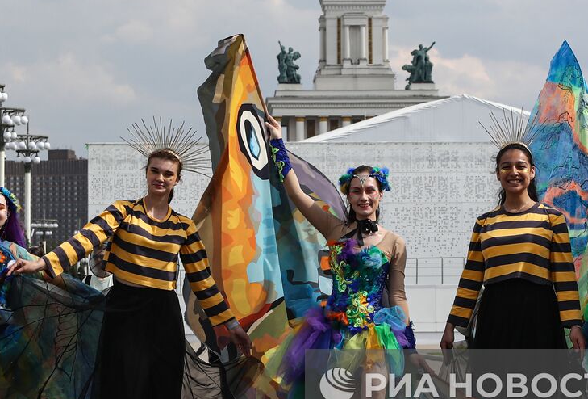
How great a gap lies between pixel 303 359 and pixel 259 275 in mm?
849

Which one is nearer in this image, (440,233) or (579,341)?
(579,341)

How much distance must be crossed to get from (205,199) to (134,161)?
142ft

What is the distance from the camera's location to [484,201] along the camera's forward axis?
5143 cm

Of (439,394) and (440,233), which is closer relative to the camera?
(439,394)

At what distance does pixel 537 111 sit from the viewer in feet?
30.4

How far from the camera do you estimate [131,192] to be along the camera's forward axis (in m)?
50.9

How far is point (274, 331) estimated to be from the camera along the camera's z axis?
307 inches

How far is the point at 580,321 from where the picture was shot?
7.16m

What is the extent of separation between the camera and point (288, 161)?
8.03 m

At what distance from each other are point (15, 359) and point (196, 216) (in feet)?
4.34

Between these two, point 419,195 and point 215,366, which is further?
point 419,195

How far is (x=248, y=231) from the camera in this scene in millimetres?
8022

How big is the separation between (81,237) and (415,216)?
44.8 metres

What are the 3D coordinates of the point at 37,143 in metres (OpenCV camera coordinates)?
(-8.64, -1.89, 49.50)

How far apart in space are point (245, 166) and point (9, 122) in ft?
121

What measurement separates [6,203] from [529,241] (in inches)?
104

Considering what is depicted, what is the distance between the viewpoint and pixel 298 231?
8.22m

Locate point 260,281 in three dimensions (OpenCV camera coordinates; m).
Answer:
(-0.18, 0.44, 7.97)

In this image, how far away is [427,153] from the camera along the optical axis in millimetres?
51942

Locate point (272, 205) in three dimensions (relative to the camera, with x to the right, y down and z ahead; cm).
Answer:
(-12, 3, 817)
